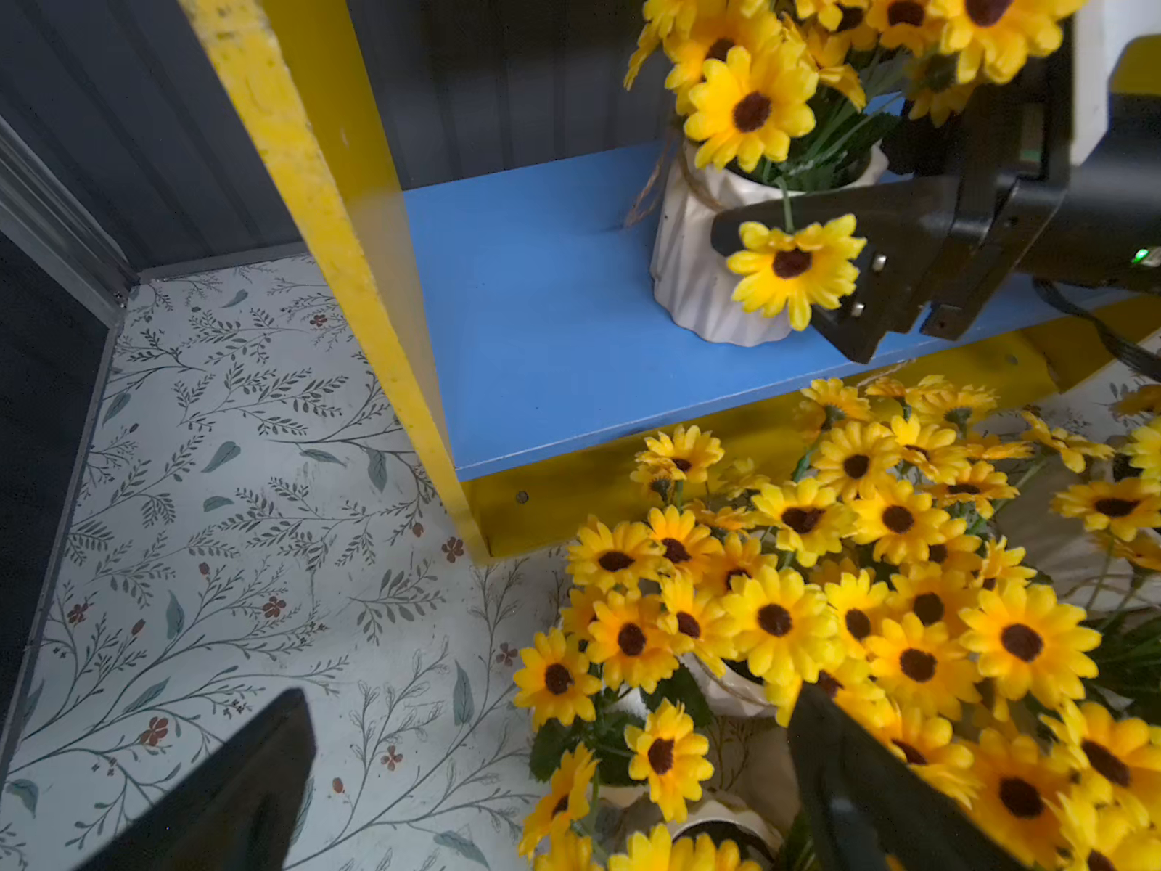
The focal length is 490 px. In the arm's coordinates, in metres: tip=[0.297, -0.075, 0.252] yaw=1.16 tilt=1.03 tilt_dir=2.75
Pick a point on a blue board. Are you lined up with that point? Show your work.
Blue board: pixel (569, 367)
Where the gripper would land, going straight down: (554, 738)
Gap right in the image ~ 0.009 m
Gap up in the image ~ 0.154 m
Image right, in the arm's axes = (cos(yaw), sin(yaw)) = (cos(1.16), sin(1.16)) = (0.399, 0.917)
Image up, in the arm's axes = (-sin(yaw), cos(yaw)) = (-0.917, 0.399)
Move = gap right * image right + gap up * image up = 0.009 * (0.399, 0.917) + 0.154 * (-0.917, 0.399) = (-0.138, 0.070) m
Goal = tip + move = (0.297, -0.075) + (-0.138, 0.070) = (0.159, -0.005) m
Length of the move = sqrt((-0.138)**2 + 0.070**2) = 0.155 m
Lined up (within 0.02 m)? 0.155 >= 0.02, so no
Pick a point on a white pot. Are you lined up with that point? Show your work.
White pot: pixel (695, 282)
Where the gripper would land, going straight down: (554, 738)
Gap right in the image ~ 0.071 m
Gap up in the image ~ 0.179 m
Image right, in the arm's axes = (cos(yaw), sin(yaw)) = (cos(1.16), sin(1.16)) = (0.399, 0.917)
Image up, in the arm's axes = (-sin(yaw), cos(yaw)) = (-0.917, 0.399)
Move = gap right * image right + gap up * image up = 0.071 * (0.399, 0.917) + 0.179 * (-0.917, 0.399) = (-0.136, 0.137) m
Goal = tip + move = (0.297, -0.075) + (-0.136, 0.137) = (0.161, 0.062) m
Length of the move = sqrt((-0.136)**2 + 0.137**2) = 0.193 m
Lined up (within 0.02 m)? 0.193 >= 0.02, so no
